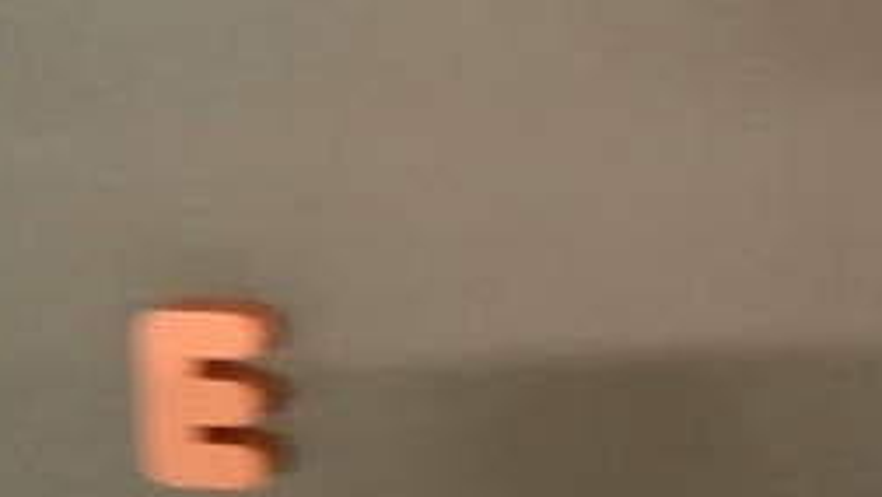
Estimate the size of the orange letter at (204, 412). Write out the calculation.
Actual size ≈ 3.2 cm
Edges: (204, 302), (204, 488)
Apparent size = 488 - 302 = 186 px
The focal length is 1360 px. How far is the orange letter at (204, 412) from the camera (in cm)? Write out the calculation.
Distance from the camera = focal length · actual size / apparent size = 1360 · 3.2 / 186 = 23.4 cm
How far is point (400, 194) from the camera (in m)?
0.227
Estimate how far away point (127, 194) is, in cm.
23.1
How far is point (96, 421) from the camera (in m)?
0.238
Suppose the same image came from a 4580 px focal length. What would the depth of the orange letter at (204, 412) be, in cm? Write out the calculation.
Distance from the camera = focal length · actual size / apparent size = 4580 · 3.2 / 186 = 78.8 cm
